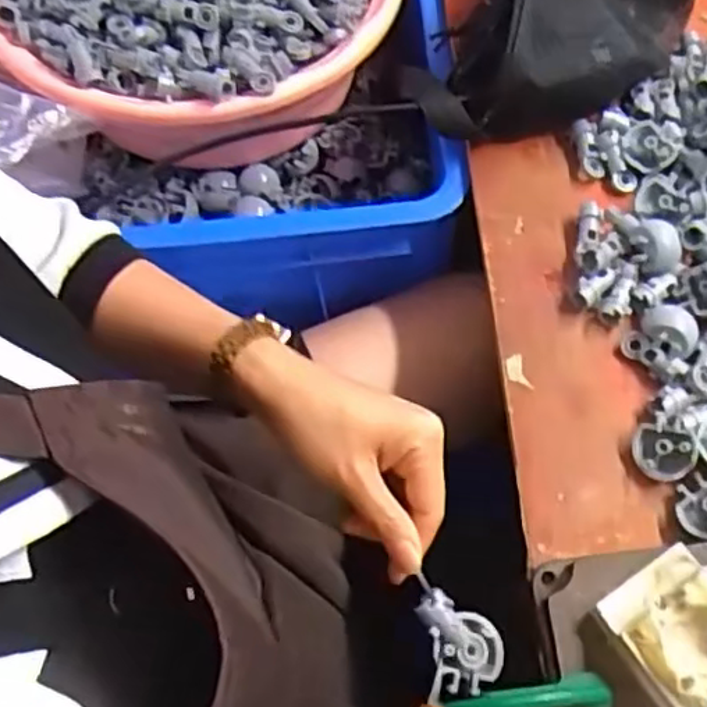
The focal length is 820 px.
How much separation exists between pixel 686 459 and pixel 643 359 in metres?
0.074

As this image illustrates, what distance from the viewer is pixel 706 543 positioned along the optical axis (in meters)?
0.431

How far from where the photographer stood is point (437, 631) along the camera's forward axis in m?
0.413

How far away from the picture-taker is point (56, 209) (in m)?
0.506

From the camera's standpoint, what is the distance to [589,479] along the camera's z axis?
476mm

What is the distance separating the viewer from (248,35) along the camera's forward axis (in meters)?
0.645

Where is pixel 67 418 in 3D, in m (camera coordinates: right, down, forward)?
(-0.105, 0.024, 0.314)

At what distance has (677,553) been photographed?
40.7cm

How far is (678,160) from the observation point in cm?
54.9

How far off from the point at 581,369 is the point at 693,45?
292 mm

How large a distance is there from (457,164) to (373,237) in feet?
0.267

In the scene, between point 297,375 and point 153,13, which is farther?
point 153,13

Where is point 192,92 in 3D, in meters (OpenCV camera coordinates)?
(-0.119, -0.195, 0.631)

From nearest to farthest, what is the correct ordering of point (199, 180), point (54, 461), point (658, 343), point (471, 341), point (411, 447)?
1. point (54, 461)
2. point (411, 447)
3. point (658, 343)
4. point (471, 341)
5. point (199, 180)

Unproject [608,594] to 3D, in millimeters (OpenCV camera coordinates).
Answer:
(130, 123, 403)

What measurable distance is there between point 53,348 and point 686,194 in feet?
1.348

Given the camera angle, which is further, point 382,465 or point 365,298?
point 365,298

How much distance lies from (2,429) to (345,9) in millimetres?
491

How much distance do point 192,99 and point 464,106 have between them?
0.672 feet

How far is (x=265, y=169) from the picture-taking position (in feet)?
2.431

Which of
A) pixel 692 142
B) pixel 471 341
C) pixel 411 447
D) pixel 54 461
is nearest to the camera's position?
pixel 54 461

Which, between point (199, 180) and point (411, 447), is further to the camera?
point (199, 180)

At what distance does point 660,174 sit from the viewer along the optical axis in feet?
1.802
